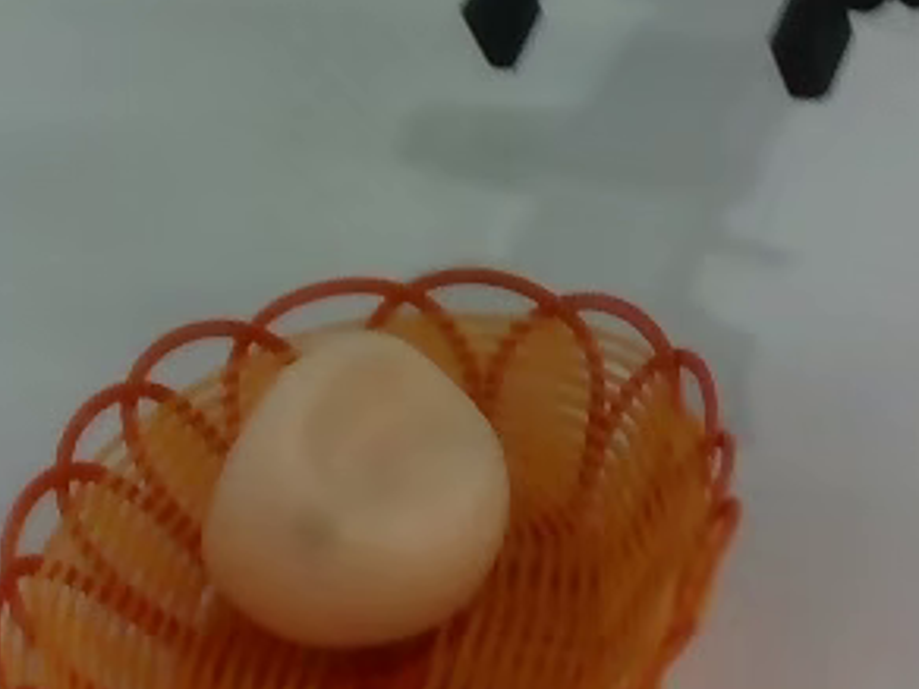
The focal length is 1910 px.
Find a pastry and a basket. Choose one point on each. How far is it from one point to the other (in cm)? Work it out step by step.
Pastry: at (360, 489), depth ≈ 37.2 cm
Basket: at (155, 684), depth ≈ 36.4 cm
Offset across the image ≈ 5.3 cm
Depth offset = 37.2 − 36.4 = 0.8 cm
Straight-line distance = √(offset across the image² + depth offset²) = √(5.3² + 0.8²) = 5.4 cm
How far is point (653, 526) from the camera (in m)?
0.378
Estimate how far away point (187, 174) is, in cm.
60.4
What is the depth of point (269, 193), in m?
0.589
